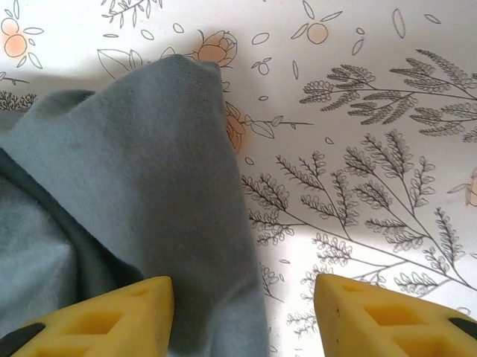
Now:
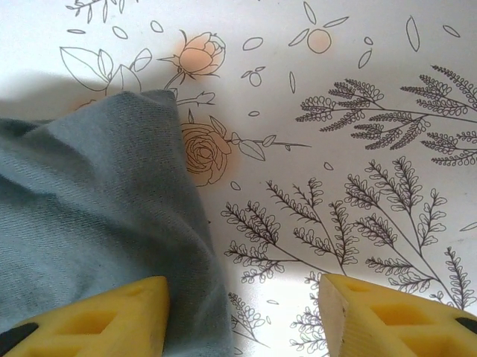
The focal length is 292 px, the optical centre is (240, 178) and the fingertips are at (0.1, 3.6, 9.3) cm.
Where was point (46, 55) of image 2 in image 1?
[86, 56]
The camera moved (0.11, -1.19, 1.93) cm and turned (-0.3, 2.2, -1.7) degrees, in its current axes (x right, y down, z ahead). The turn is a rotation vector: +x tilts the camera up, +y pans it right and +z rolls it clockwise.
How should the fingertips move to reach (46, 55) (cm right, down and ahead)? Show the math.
In image 1: (86, 56)
Lens distortion: small
Without the rotation = (86, 56) rotated by (0.3, -2.2, 1.7) degrees = (75, 47)
Disparity in x = 75 - 46 = 29 px
Pixels from centre = 75 - 240 = -165 px
Depth = (focal length × move right - pixels from centre × move ahead) / disparity = (292 × 0.11 - (-165) × 1.93) / 29 = (32.12 - (-318.45)) / 29 = 350.57 / 29 = 12.1 cm
Right of the camera ≈ -8.2 cm
Down from the camera ≈ -5.2 cm
From the fingertips = (right, down, depth) - fingertips = (-8.2, -5.2, 12.1) - (0.1, 3.6, 9.3) = (-8.3, -8.8, 2.8) cm
Between the fingers? no
